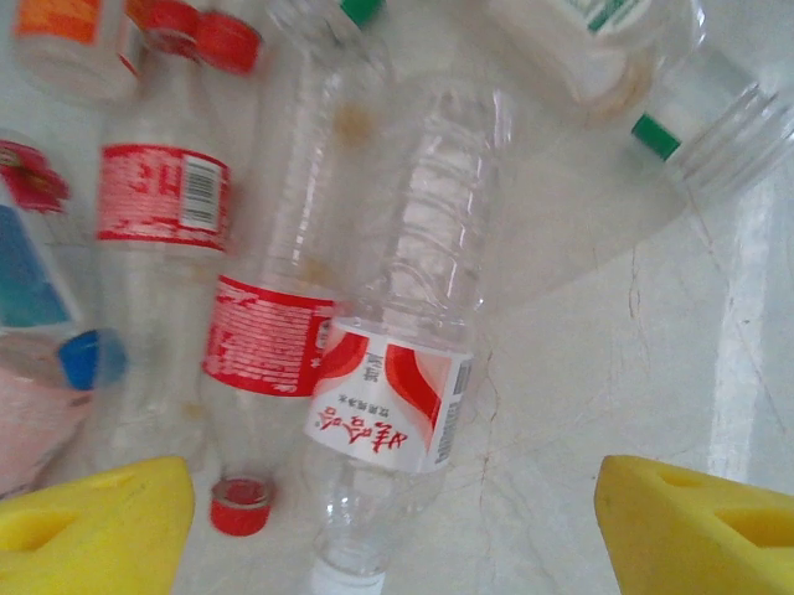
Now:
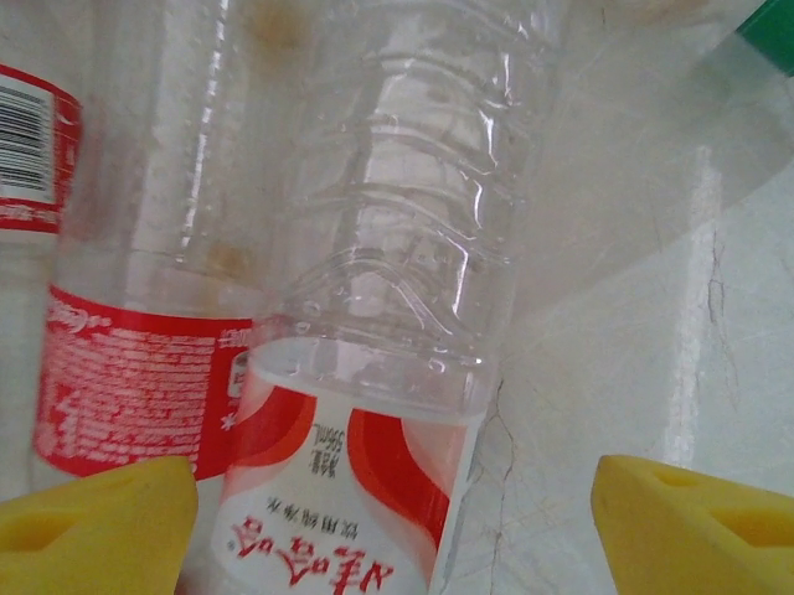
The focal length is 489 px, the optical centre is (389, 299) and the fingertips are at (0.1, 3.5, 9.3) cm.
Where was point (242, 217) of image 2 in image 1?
[330, 241]
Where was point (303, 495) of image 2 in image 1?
[359, 392]
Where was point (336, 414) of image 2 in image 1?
[379, 347]
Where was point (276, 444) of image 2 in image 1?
[345, 364]
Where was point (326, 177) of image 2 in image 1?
[380, 219]
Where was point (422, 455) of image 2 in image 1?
[425, 372]
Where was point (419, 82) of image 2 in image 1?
[431, 171]
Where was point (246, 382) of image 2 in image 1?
[329, 332]
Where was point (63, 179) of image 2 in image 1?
[222, 216]
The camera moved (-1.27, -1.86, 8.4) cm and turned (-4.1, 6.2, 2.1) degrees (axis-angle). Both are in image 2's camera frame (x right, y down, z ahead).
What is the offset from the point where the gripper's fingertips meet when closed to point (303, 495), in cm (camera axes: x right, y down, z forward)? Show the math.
Match in image 1: (359, 392)
Lens distortion: small
Corrected for the turn = (359, 392) rotated by (4.1, -6.2, -2.1) degrees = (309, 359)
Disparity in y = 359 - 495 = -136 px
Pixels from centre = 359 - 299 = 60 px
Depth = (focal length * move down - pixels from centre * move ahead) / disparity = (489 * (-1.86) - 60 * 8.4) / (-136) = (-909.54 - 504) / (-136) = -1413.54 / (-136) = 10.4 cm
Right of the camera = (x - centre x) * depth / focal length = (303 - 389) * 10.4 / 489 = -1.8 cm
Down from the camera = (y - centre y) * depth / focal length = (495 - 299) * 10.4 / 489 = 4.2 cm
From the fingertips = (right, down, depth) - fingertips = (-1.8, 4.2, 10.4) - (0.1, 3.5, 9.3) = (-1.9, 0.7, 1.1) cm
Between the fingers? maybe
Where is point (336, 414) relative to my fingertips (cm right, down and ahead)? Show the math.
Match in image 1: (379, 347)
Lens distortion: small
Corrected for the turn = (379, 347) rotated by (4.1, -6.2, -2.1) degrees = (327, 313)
Disparity in y = 313 - 414 = -101 px
Pixels from centre = 313 - 299 = 14 px
Depth = (focal length * move down - pixels from centre * move ahead) / disparity = (489 * (-1.86) - 14 * 8.4) / (-101) = (-909.54 - 117.6) / (-101) = -1027.14 / (-101) = 10.2 cm
Right of the camera = (x - centre x) * depth / focal length = (336 - 389) * 10.2 / 489 = -1.1 cm
Down from the camera = (y - centre y) * depth / focal length = (414 - 299) * 10.2 / 489 = 2.4 cm
From the fingertips = (right, down, depth) - fingertips = (-1.1, 2.4, 10.2) - (0.1, 3.5, 9.3) = (-1.2, -1.1, 0.9) cm
Between the fingers? maybe
